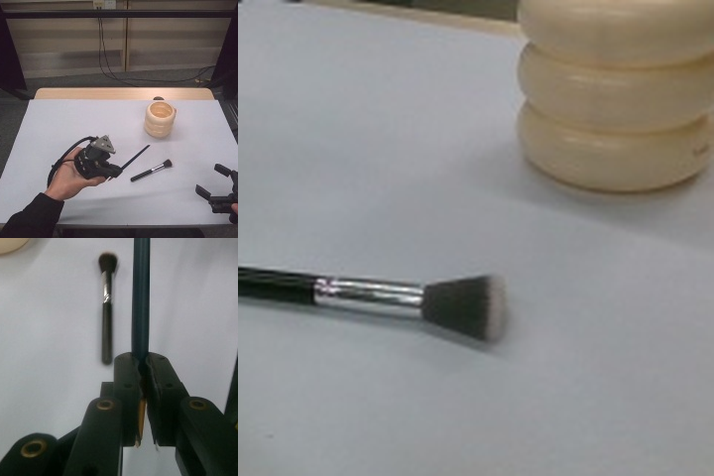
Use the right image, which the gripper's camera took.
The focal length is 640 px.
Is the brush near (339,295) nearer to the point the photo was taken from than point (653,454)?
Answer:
No
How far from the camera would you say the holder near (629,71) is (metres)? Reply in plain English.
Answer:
The distance between the lens and the holder near (629,71) is 0.294 metres.
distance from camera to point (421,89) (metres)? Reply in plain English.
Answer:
Along the camera's viewing axis, point (421,89) is 0.457 metres out.
